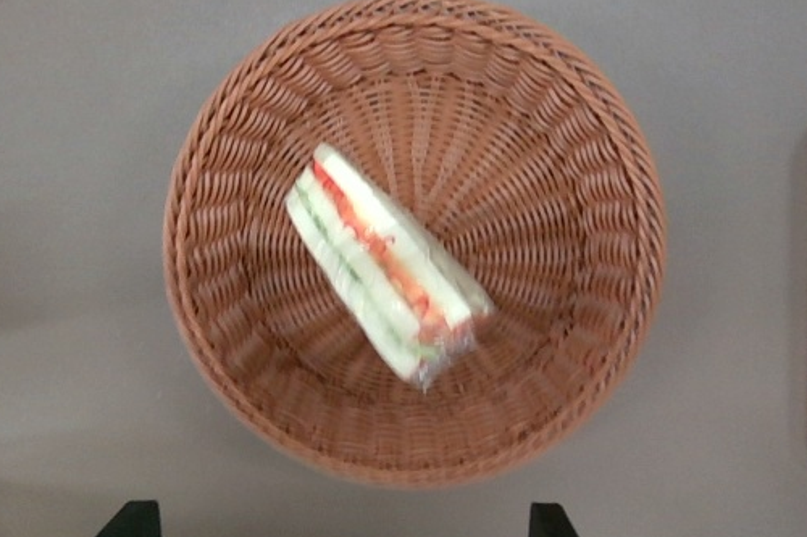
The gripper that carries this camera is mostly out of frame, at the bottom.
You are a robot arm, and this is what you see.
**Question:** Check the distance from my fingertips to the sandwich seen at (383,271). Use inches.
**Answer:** 6.8

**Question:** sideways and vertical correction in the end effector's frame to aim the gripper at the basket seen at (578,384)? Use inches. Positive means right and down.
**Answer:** +5.0, +1.2

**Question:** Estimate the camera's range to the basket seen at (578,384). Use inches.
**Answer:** 15.4

